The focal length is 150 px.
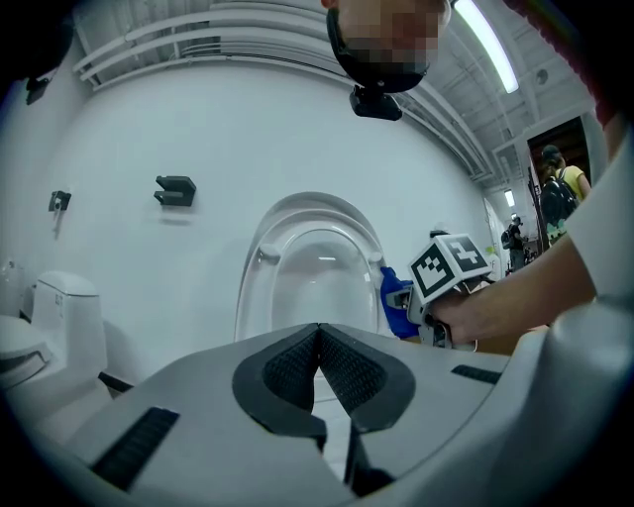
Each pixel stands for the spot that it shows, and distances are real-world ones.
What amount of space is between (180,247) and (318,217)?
2.111 feet

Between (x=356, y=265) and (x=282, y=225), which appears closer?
(x=282, y=225)

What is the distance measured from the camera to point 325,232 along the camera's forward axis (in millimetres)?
432

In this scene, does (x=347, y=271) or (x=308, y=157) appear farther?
(x=308, y=157)

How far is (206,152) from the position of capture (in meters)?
0.617

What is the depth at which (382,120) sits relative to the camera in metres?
1.210

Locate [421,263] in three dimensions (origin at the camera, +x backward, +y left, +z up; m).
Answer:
(-0.176, -0.140, -0.015)

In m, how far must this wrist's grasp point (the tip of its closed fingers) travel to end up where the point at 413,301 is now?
0.154

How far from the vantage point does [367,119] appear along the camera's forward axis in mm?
1112

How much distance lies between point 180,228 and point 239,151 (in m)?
0.511

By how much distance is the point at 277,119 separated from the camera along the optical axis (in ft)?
2.595

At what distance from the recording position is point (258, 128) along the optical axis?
735 millimetres

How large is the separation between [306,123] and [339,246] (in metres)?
1.004

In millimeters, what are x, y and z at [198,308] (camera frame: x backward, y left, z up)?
(-531, 515, -245)

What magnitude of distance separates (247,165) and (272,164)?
13.8 centimetres

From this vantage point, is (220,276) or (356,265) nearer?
(356,265)

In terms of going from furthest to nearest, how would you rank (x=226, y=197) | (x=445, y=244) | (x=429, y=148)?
1. (x=429, y=148)
2. (x=226, y=197)
3. (x=445, y=244)

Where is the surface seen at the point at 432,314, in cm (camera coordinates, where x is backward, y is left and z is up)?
(-16.2, -15.4, -8.3)

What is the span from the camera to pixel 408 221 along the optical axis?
1.029 meters

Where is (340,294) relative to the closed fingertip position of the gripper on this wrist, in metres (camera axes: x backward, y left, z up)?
(-0.278, -0.055, -0.059)

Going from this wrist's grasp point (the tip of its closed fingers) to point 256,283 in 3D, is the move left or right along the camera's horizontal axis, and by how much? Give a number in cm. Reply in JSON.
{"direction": "left", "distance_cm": 13.4}

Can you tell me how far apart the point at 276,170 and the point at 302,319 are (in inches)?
29.24

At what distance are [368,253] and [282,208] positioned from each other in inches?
10.22

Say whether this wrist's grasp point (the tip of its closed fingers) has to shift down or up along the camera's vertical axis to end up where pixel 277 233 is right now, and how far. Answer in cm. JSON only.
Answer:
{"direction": "up", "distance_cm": 9.7}

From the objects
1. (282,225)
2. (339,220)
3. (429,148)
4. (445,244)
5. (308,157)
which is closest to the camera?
(445,244)

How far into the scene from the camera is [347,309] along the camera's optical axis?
0.379 m

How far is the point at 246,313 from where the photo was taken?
0.272 meters
